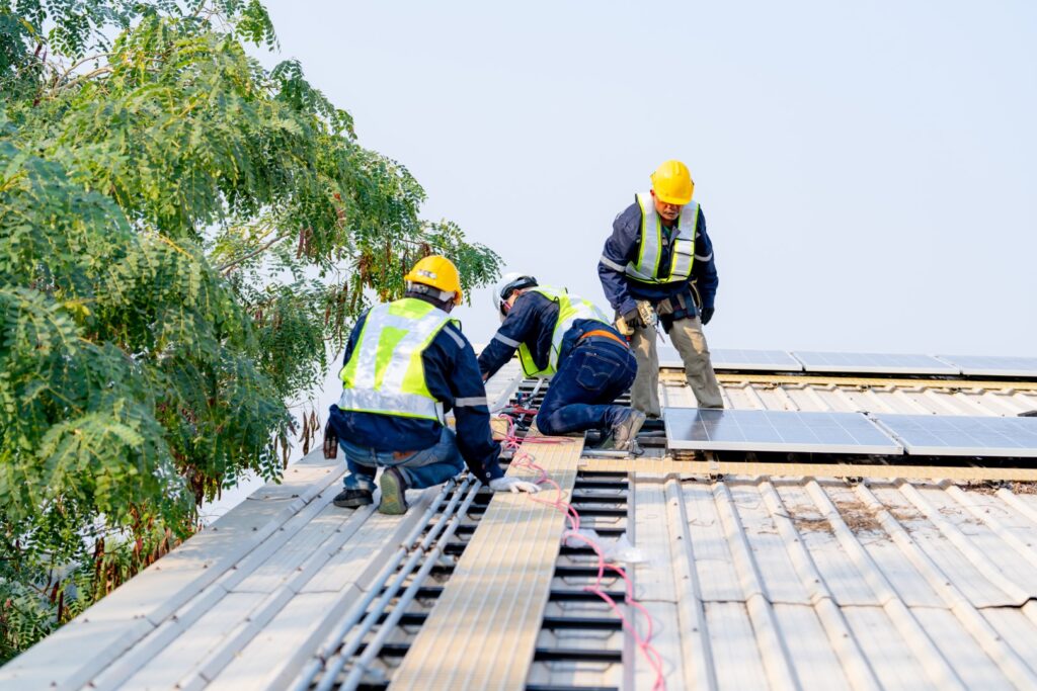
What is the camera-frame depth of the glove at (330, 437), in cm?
975.0
